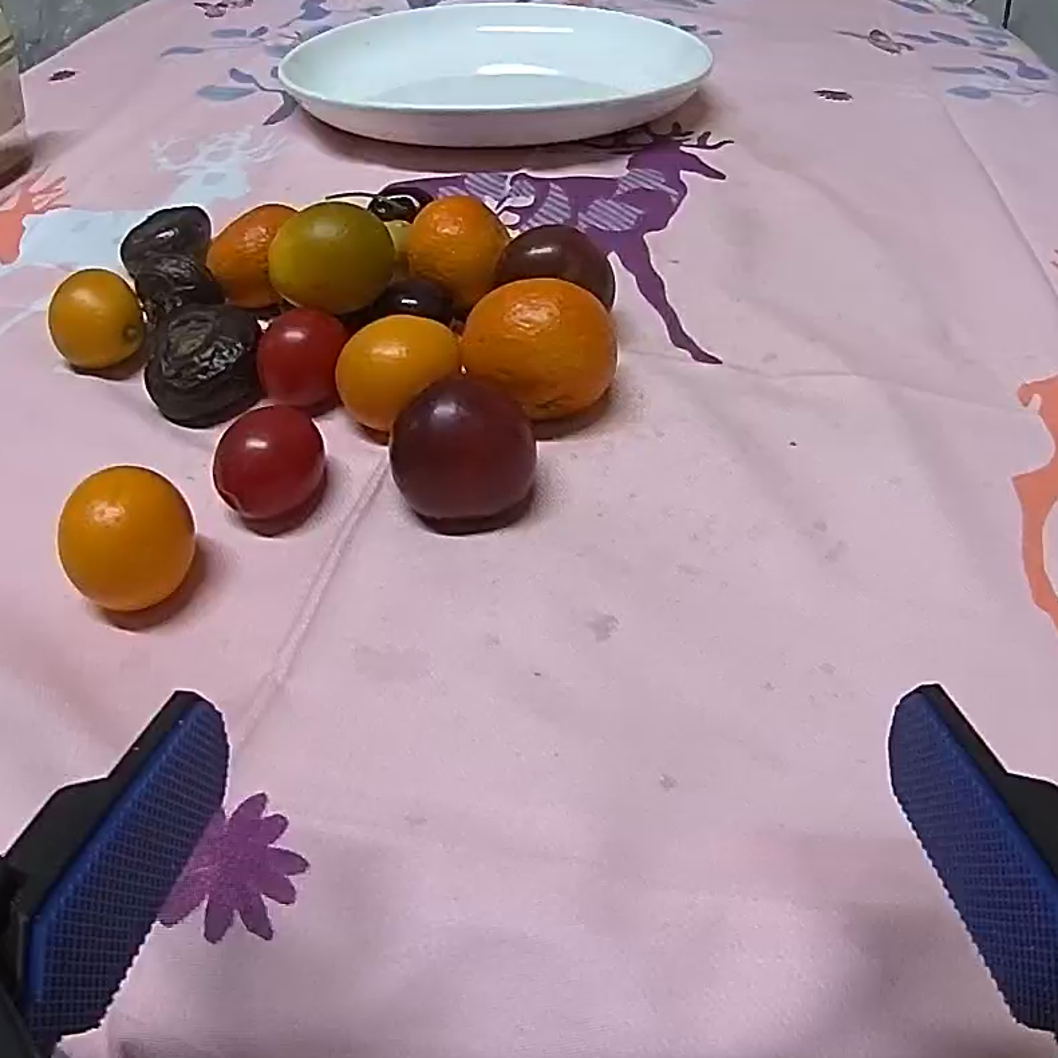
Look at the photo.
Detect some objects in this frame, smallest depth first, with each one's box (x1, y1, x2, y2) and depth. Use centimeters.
1. orange fruit: [56, 466, 197, 613], 17.8 cm
2. red cherry tomato: [213, 404, 325, 522], 20.8 cm
3. orange fruit: [461, 277, 616, 421], 22.7 cm
4. orange fruit: [335, 315, 461, 434], 23.3 cm
5. black wrinkled dried fruit: [145, 303, 261, 427], 24.1 cm
6. red cherry tomato: [257, 308, 348, 410], 24.1 cm
7. orange fruit: [47, 269, 143, 371], 25.5 cm
8. black wrinkled dried fruit: [121, 205, 224, 324], 27.2 cm
9. orange fruit: [403, 196, 509, 312], 27.5 cm
10. orange fruit: [206, 204, 295, 308], 27.8 cm
11. white oval plate: [277, 3, 712, 147], 49.2 cm

